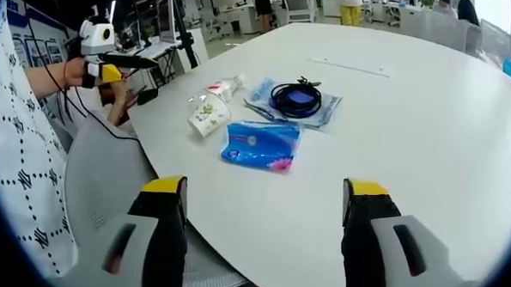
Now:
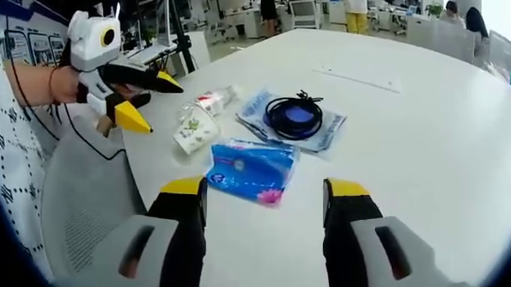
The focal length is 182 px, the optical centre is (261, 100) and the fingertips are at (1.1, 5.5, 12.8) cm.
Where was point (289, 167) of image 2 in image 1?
[296, 138]
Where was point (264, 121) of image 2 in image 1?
[270, 104]
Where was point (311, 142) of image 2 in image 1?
[312, 119]
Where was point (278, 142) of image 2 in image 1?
[284, 120]
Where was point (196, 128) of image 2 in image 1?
[210, 112]
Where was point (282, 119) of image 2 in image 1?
[286, 101]
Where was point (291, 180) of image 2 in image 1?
[298, 149]
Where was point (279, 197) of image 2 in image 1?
[289, 164]
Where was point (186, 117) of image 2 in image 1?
[200, 103]
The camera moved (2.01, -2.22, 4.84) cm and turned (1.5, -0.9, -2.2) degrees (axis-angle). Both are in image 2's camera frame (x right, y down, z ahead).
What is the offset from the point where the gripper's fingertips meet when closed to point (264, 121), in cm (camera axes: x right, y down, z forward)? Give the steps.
In image 1: (270, 104)
Lens distortion: small
Without the rotation = (270, 104) rotated by (-1.5, 0.9, 2.2) degrees = (273, 109)
Parallax in y = 109 - 121 = -12 px
Pixels from centre = 109 - 100 = 9 px
Depth = (focal length · move down - pixels from centre · move ahead) / parallax = (182 · (-2.22) - 9 · 4.84) / (-12) = (-404.04 - 43.56) / (-12) = -447.6 / (-12) = 37.3 cm
Right of the camera = (x - centre x) · depth / focal length = (264 - 261) · 37.3 / 182 = 0.6 cm
Down from the camera = (y - centre y) · depth / focal length = (121 - 100) · 37.3 / 182 = 4.3 cm
From the fingertips = (right, down, depth) - fingertips = (0.6, 4.3, 37.3) - (1.1, 5.5, 12.8) = (-0.5, -1.2, 24.5) cm
Between the fingers? no
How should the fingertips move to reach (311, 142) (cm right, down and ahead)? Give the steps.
In image 1: (312, 119)
Lens distortion: too large to triangulate
Estimated depth ≈ 30.6 cm
Right of the camera ≈ 8.7 cm
Down from the camera ≈ 7.3 cm
From the fingertips = (right, down, depth) - fingertips = (8.7, 7.3, 30.6) - (1.1, 5.5, 12.8) = (7.6, 1.8, 17.8) cm
Between the fingers? no
